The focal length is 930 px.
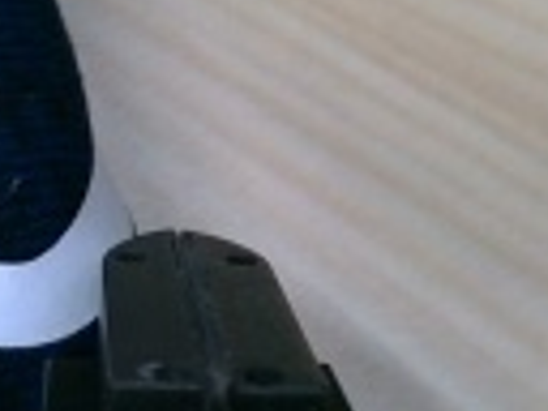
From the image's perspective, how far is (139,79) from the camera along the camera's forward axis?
14.8 cm

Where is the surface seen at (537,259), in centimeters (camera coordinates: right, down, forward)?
(3.6, 0.8, 14.0)

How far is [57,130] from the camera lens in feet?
0.42

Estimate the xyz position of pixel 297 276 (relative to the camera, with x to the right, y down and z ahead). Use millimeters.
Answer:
(3, 10, 136)

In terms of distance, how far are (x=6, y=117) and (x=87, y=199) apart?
0.02m

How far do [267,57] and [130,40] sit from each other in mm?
22

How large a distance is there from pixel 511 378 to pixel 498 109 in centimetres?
4.1

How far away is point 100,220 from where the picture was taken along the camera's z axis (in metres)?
0.12

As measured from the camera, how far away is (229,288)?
95 mm

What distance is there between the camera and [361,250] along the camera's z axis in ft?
0.45

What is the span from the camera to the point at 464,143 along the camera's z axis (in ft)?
0.48

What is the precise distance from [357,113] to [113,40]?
0.133 ft

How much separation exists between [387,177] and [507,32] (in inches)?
1.27

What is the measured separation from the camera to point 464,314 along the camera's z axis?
0.14 m

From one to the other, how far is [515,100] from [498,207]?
0.060 ft

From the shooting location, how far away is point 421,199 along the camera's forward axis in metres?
0.14

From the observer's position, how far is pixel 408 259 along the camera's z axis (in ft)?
0.45

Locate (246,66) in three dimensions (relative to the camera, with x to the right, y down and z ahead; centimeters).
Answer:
(-0.5, -2.2, 15.0)
